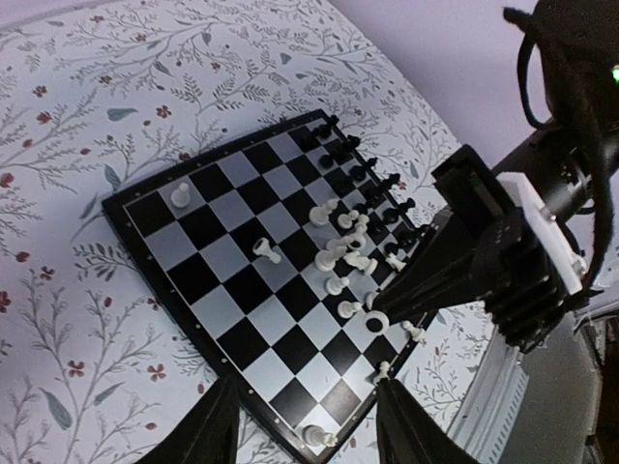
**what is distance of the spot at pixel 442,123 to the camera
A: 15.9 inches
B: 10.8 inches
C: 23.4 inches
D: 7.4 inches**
C

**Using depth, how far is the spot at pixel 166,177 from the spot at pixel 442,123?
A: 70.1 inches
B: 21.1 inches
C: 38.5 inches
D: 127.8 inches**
B

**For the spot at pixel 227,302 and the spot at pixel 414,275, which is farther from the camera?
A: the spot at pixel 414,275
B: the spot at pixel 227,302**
B

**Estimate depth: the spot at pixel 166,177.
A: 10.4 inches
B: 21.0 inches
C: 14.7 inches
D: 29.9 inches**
A

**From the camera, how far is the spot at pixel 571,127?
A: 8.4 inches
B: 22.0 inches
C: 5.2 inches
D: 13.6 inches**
C

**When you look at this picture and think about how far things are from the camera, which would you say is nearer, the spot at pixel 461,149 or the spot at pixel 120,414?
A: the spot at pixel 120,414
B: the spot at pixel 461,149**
B

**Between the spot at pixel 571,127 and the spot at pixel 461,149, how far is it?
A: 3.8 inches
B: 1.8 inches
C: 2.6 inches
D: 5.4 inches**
C

